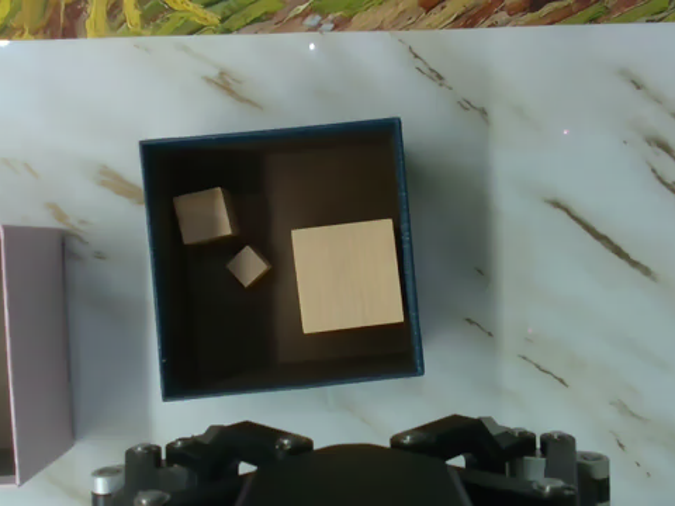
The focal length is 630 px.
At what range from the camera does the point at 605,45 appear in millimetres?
421

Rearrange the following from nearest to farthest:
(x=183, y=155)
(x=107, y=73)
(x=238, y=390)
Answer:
(x=238, y=390)
(x=183, y=155)
(x=107, y=73)

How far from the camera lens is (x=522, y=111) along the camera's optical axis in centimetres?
42.3

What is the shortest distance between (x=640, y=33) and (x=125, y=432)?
1.429 feet

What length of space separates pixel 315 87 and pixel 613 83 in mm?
201

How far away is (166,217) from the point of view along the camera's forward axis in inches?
15.24

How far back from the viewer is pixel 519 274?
424 mm

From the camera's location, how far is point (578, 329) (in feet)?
1.388

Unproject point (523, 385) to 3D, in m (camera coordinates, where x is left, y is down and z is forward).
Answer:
(-0.125, 0.089, 0.424)

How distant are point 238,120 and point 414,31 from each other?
0.132 meters

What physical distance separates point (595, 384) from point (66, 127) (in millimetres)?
392

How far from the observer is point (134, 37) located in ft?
1.404

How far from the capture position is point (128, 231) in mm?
429

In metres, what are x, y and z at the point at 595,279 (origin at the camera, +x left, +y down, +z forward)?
(-0.174, 0.018, 0.423)

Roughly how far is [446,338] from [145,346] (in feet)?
0.659

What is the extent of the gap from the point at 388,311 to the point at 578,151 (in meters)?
0.177

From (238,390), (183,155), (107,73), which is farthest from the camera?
(107,73)

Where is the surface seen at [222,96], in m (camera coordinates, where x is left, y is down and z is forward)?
(0.076, -0.105, 0.427)

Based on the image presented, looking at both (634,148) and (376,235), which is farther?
(634,148)

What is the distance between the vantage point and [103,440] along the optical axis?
0.430 meters

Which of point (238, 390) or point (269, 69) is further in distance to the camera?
point (269, 69)

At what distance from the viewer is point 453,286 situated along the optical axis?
1.394ft
